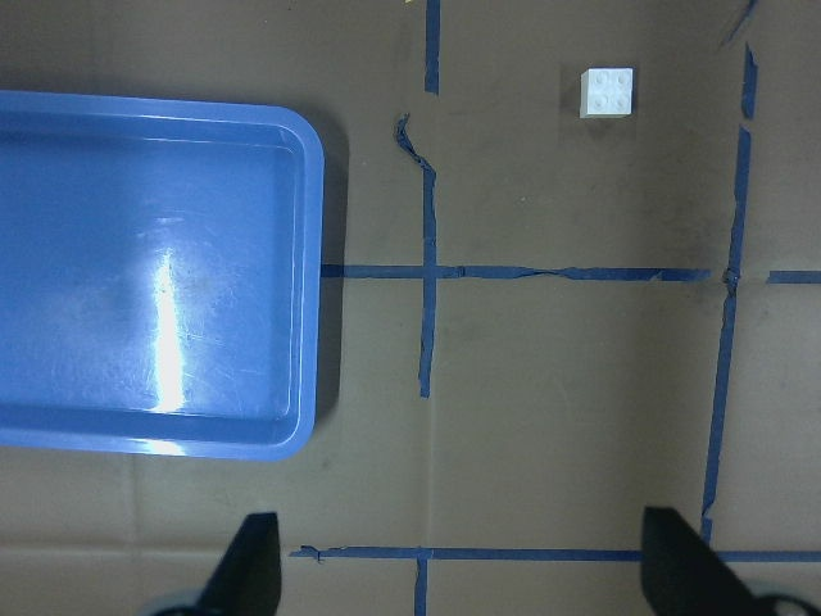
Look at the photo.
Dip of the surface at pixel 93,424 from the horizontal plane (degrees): 67
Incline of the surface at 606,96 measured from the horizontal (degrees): 1
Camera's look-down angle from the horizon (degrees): 81
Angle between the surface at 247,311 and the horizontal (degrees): 0
